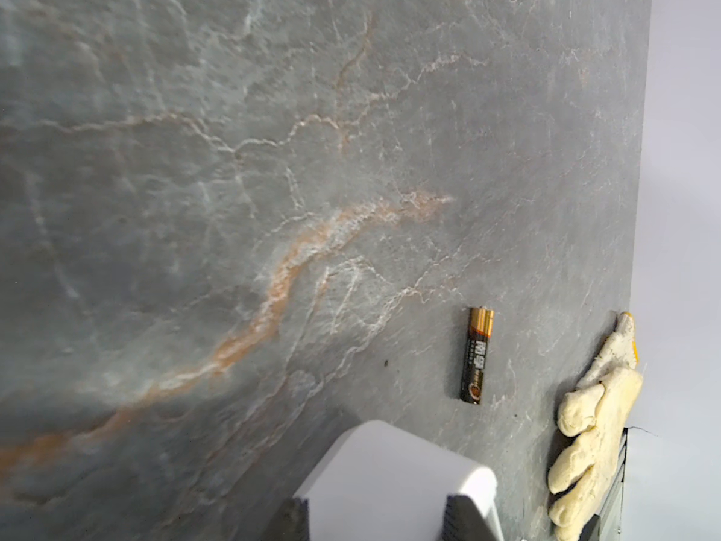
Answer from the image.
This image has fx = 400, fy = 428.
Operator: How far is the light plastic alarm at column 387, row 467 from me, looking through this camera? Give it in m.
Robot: It's 0.110 meters away.
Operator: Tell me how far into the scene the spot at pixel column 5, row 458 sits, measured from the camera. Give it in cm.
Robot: Estimated at 7.0 centimeters.
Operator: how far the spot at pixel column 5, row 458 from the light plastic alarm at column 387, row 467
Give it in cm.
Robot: It comes to 8.2 centimeters.
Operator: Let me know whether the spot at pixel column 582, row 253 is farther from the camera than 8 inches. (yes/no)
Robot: Yes
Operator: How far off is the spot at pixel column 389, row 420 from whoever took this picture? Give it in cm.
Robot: 15.2 centimeters, roughly.
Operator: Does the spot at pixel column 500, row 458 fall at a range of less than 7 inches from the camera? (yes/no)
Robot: No
